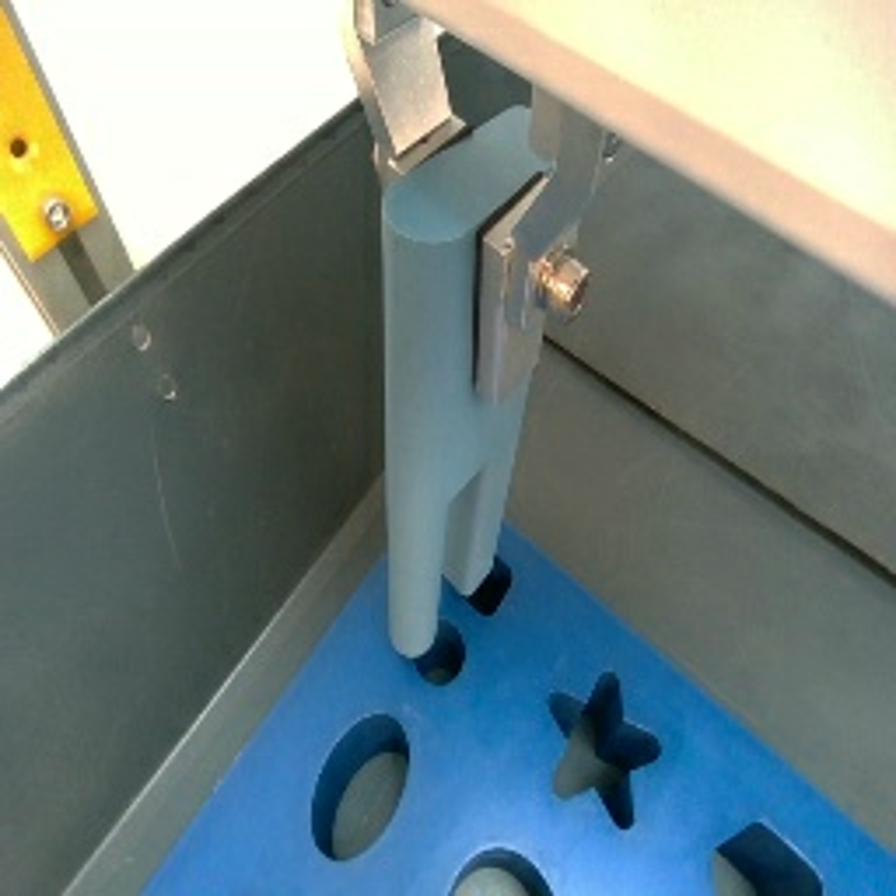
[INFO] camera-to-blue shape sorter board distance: 0.210 m
